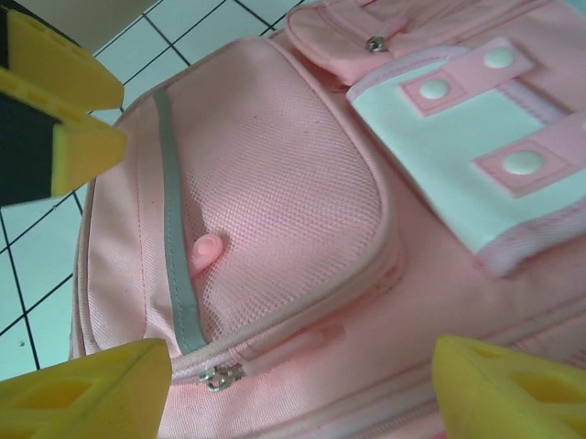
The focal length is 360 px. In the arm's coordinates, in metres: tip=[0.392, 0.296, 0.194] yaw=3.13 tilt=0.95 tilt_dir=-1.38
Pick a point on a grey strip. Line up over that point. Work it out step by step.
Grey strip: pixel (174, 247)
Where the gripper would land: (331, 367)
Error right in the picture ≈ -0.075 m
Error up in the picture ≈ 0.056 m
Picture right, in the arm's axes = (cos(yaw), sin(yaw)) = (cos(3.13), sin(3.13)) = (-1.000, 0.012)
Picture up, in the arm's axes = (-sin(yaw), cos(yaw)) = (-0.012, -1.000)
Move = error right * picture right + error up * picture up = -0.075 * (-1.000, 0.012) + 0.056 * (-0.012, -1.000) = (0.074, -0.057) m
New position = tip + move = (0.392, 0.296) + (0.074, -0.057) = (0.466, 0.239) m
Length of the move = sqrt(0.074^2 + (-0.057)^2) = 0.093 m
Lined up to begin with (within 0.02 m)? 0.093 >= 0.02, so no
